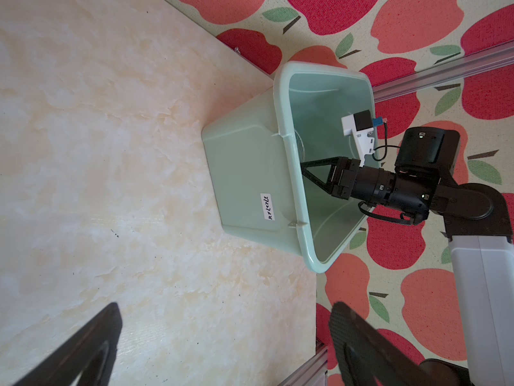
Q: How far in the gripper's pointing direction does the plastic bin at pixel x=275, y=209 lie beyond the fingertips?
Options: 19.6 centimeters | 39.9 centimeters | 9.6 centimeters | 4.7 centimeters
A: 19.6 centimeters
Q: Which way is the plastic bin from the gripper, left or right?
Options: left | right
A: right
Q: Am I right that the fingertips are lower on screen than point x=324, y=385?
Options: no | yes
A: no
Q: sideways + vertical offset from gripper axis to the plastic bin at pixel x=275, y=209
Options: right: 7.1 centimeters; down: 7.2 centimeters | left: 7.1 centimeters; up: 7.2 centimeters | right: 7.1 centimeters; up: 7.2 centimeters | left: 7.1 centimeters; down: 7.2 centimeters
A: right: 7.1 centimeters; down: 7.2 centimeters
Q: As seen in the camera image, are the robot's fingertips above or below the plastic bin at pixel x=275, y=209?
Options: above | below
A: below
